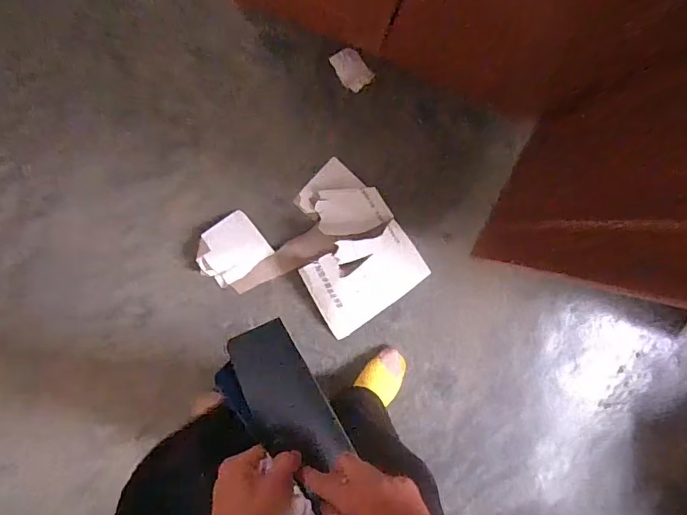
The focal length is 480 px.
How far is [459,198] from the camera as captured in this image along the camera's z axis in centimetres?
105.0

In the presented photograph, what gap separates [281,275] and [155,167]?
354mm

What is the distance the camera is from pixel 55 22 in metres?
1.002

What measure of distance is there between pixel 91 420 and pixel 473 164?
39.47 inches

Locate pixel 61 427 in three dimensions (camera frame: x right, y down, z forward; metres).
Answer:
(-0.628, 0.379, 1.077)

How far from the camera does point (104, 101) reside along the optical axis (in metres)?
1.007

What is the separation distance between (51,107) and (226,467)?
3.038ft

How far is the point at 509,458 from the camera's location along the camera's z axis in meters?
1.117

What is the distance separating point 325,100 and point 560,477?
101.1 centimetres

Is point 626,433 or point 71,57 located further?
point 626,433

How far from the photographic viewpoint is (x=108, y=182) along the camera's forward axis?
101.7 cm

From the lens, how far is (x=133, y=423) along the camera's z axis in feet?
3.450

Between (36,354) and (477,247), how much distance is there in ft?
3.196

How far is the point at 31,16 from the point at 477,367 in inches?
47.74

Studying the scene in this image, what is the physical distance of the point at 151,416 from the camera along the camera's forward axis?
104.6 centimetres

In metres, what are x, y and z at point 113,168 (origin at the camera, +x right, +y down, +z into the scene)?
(-0.483, -0.187, 1.017)

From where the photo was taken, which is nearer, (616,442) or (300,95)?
(300,95)

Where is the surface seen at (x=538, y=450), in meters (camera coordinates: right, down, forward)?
(0.451, 0.446, 1.119)

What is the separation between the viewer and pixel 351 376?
3.501 ft

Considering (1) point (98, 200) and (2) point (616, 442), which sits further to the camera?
(2) point (616, 442)

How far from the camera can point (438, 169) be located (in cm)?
104.8
